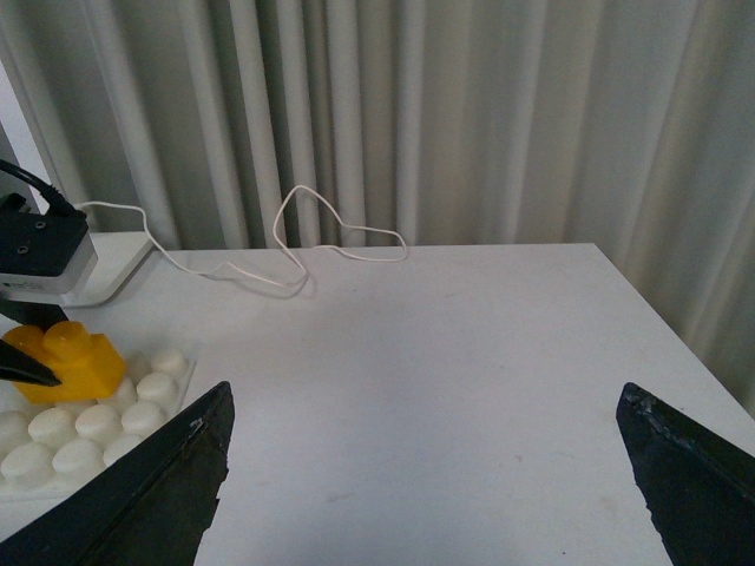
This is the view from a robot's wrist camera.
how far forward must the claw go to be level with the yellow block seen at (83, 359)
Report lengths in mm. Digits only.
174

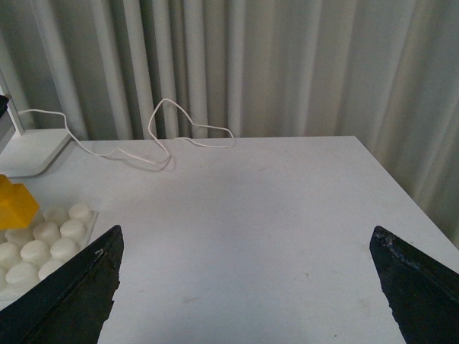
how far forward must the claw go to be level with the yellow block seen at (12, 207)
Report lengths in mm. Digits only.
154

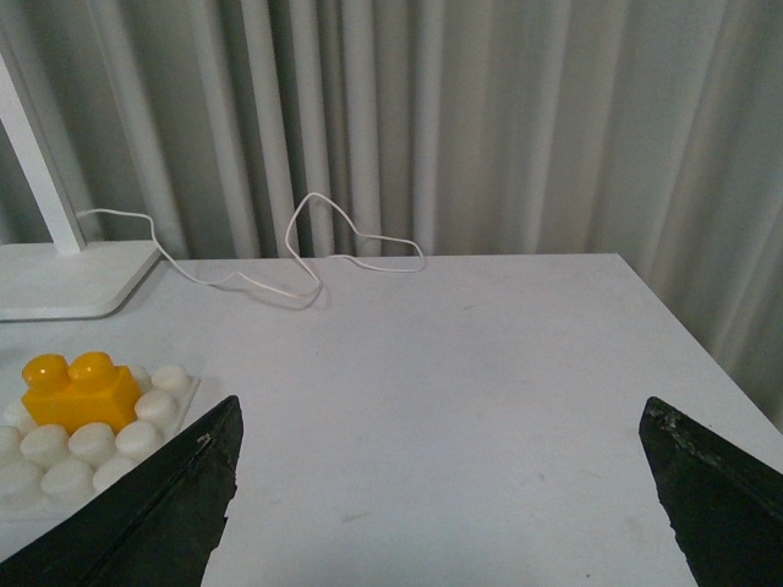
how far forward must the claw go to be level with the yellow block seen at (80, 394)
Report lengths in mm. Digits only.
170

